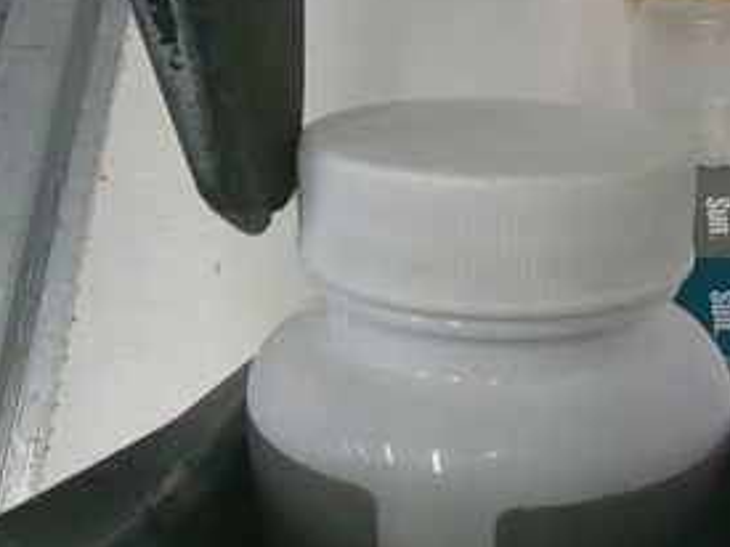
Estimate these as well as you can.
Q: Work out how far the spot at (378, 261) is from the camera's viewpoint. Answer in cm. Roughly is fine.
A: 9
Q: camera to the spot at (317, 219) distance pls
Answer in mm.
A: 96
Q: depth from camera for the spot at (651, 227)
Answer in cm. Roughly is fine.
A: 9
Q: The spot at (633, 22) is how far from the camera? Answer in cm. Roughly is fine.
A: 32
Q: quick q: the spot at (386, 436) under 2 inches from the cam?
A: No.
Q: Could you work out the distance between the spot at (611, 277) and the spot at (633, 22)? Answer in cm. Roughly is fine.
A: 25
